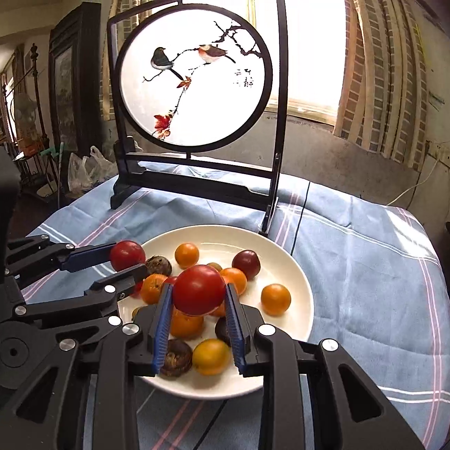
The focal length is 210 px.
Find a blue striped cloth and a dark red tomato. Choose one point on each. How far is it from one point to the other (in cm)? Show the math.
Blue striped cloth: at (370, 263), depth: about 29.6 cm
Dark red tomato: at (198, 289), depth: about 10.9 cm
Difference across the image: about 31.3 cm
Depth difference = 29.6 - 10.9 = 18.7 cm
Straight-line distance = sqrt(difference across the image^2 + depth difference^2) = sqrt(31.3^2 + 18.7^2) = 36.5 cm
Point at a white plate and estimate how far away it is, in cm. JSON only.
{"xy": [218, 242], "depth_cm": 33.5}
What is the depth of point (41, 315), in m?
0.085
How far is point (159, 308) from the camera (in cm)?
9.3
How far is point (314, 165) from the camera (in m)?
0.881
